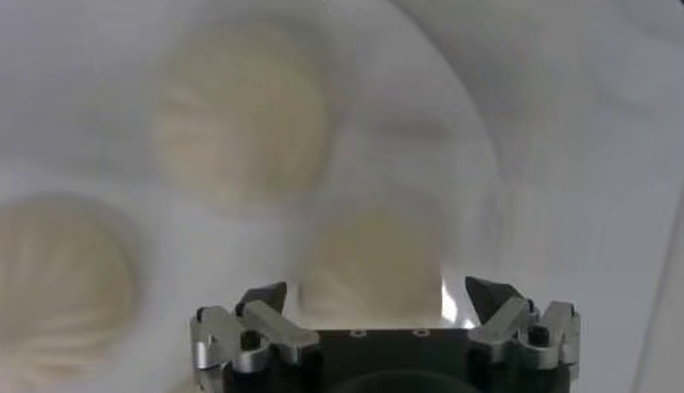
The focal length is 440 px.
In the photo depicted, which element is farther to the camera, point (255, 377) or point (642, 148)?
point (642, 148)

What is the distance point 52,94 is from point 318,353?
0.159m

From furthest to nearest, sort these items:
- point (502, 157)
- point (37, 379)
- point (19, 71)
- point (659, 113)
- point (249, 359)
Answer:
point (659, 113), point (502, 157), point (37, 379), point (19, 71), point (249, 359)

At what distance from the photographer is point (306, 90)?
0.716 ft

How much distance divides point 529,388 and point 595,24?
0.777ft

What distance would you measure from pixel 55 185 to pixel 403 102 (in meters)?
0.168

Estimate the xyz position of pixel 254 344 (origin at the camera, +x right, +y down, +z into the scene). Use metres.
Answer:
(-0.030, 0.051, 0.153)

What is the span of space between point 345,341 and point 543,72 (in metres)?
0.205

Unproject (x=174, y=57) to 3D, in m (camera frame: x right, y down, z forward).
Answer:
(-0.077, -0.064, 0.202)

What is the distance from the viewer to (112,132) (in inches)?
8.01

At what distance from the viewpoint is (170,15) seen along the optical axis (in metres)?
0.195

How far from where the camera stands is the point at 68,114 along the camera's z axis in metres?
0.197

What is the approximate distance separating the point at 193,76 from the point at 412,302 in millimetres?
166

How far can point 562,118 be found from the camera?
0.268 m

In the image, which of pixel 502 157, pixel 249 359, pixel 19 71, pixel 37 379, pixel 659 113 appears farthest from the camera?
pixel 659 113

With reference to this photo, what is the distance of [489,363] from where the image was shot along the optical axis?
0.480ft

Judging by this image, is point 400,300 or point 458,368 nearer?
point 458,368

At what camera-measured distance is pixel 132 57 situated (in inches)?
7.78

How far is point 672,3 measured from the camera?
0.278 metres

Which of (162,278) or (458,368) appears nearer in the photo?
(458,368)

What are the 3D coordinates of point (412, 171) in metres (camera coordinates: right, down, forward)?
(0.038, -0.013, 0.236)

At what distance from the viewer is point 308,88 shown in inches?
8.59

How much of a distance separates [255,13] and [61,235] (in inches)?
5.32
